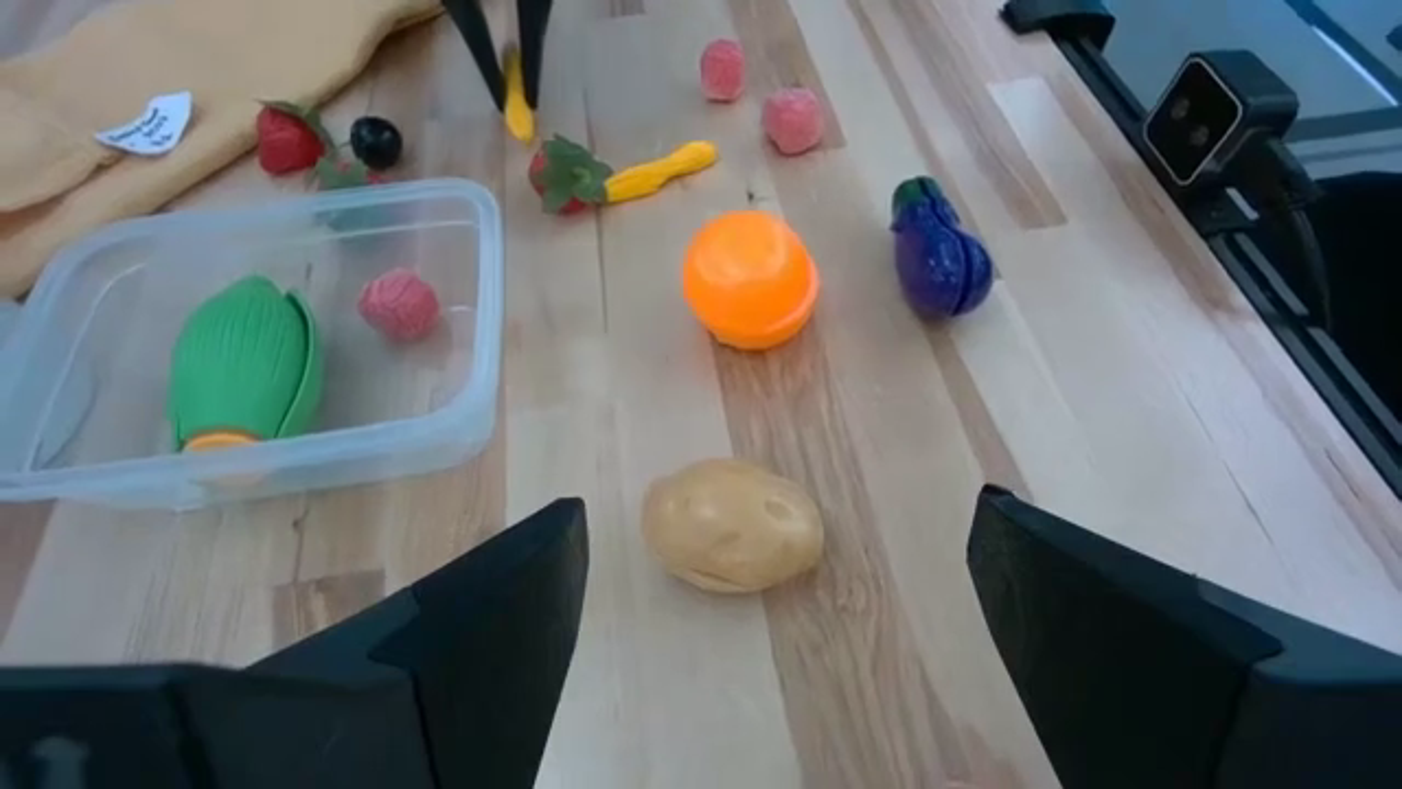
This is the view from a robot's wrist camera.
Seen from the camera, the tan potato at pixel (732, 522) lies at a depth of 22.4 cm.
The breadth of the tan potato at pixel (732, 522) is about 5.8 cm.
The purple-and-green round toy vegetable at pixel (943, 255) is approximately 2.9 cm in width.
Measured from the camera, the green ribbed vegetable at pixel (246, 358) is 25.7 cm away.
